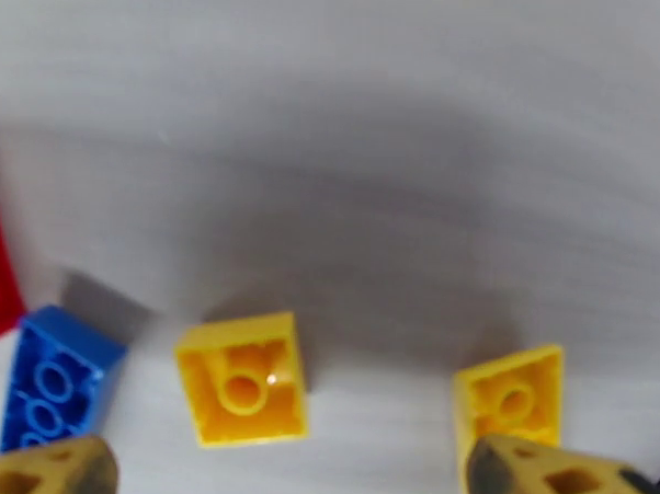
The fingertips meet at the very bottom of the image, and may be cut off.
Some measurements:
Question: How far left or right should I steer the arm to line up with the small blue brick at column 67, row 365?
1. left 7.1 centimeters
2. right 7.1 centimeters
Answer: 1. left 7.1 centimeters

Question: Determine the axial distance between the fingertips and the small blue brick at column 67, row 365.
1. 1.0 centimeters
2. 0.5 centimeters
3. 3.3 centimeters
4. 1.8 centimeters
Answer: 3. 3.3 centimeters

